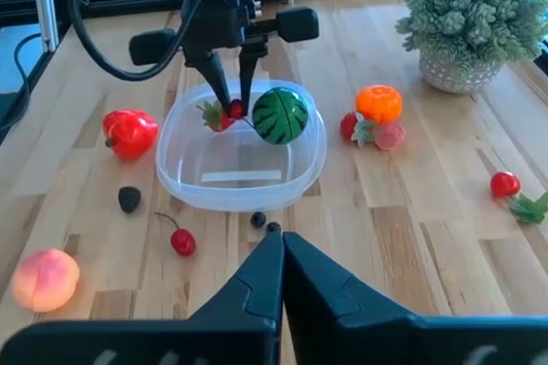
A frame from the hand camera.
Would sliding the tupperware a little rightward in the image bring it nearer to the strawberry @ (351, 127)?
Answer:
yes
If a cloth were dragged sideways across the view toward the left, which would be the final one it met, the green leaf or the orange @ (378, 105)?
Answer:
the orange
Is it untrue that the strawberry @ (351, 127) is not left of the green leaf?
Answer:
yes
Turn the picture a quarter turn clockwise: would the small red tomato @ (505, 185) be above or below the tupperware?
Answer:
below
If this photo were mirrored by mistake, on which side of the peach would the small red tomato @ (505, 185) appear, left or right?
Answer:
left
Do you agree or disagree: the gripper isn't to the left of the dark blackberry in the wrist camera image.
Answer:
agree
